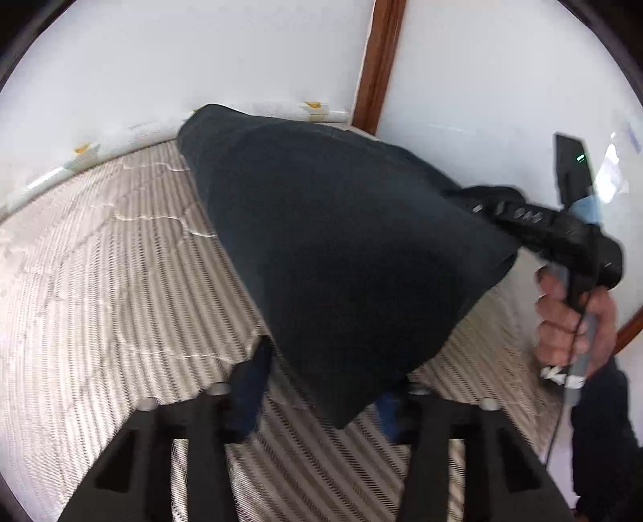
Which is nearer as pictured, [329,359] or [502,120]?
[329,359]

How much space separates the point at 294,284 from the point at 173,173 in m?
0.237

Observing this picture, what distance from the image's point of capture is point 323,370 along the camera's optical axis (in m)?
0.086

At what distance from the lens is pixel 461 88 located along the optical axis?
308mm

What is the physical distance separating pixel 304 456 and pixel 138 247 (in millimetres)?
179

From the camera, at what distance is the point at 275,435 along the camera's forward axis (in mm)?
97

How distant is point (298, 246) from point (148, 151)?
1.162 feet

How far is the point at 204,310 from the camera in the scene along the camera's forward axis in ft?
0.435

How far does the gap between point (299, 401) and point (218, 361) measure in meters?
0.045

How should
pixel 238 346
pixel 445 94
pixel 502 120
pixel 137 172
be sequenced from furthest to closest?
pixel 445 94 > pixel 502 120 > pixel 137 172 > pixel 238 346

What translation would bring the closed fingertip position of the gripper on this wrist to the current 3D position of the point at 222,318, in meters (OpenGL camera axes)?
(-0.054, 0.011, -0.001)

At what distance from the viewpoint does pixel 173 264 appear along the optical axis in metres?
0.149

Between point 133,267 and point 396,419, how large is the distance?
7.12 inches

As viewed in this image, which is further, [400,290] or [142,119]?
[142,119]

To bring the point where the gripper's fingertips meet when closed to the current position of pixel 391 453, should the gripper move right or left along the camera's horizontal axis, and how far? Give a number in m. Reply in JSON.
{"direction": "right", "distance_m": 0.037}

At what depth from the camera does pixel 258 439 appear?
94 millimetres

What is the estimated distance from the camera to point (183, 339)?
0.388 feet

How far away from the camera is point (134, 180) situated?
21.2 centimetres

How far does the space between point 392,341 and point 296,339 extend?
3.5cm

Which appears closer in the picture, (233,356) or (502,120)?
(233,356)

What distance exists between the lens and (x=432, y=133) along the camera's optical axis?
1.338 ft

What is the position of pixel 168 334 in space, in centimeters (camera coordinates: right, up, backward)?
(-8.4, -3.2, -11.8)

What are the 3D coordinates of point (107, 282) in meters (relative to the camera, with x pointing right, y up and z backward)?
(-0.149, -0.004, -0.128)

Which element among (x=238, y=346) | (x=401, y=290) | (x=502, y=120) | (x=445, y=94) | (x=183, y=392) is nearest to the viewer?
(x=401, y=290)

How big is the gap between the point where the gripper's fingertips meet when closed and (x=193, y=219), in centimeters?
13.9

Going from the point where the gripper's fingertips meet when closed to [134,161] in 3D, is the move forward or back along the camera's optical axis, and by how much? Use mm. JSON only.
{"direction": "forward", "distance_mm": 119}

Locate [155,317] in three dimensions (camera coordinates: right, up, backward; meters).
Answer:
(-0.096, -0.023, -0.123)
